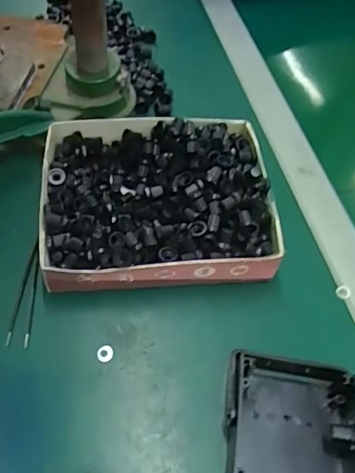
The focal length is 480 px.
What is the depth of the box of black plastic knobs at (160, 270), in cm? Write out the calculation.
Endpoints: (39, 207), (277, 207)
Physical span ≈ 21.9 cm
Span in the image = 277 - 39 = 238 px
Distance = focal length × physical span / span in the image = 480 × 21.9 / 238 = 44.2 cm
